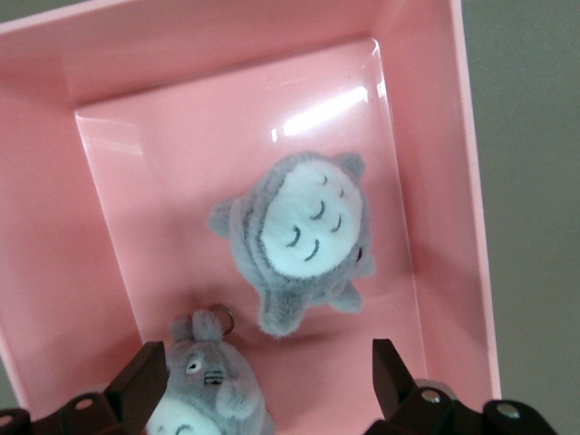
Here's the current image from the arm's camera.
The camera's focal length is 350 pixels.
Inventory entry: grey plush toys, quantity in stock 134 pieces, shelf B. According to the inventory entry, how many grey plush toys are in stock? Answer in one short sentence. There are 134 pieces in stock.
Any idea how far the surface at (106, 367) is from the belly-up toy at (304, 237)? roughly 17.7 cm
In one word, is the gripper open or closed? Open
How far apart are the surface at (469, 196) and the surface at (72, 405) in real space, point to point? roughly 16.5 cm
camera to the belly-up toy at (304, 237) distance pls roughly 18.0 cm
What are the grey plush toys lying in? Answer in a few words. In a pink bin
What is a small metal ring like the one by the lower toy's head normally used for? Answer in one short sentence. It is normally used to attach something to keys or a bag.
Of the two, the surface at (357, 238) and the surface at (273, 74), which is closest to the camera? the surface at (357, 238)
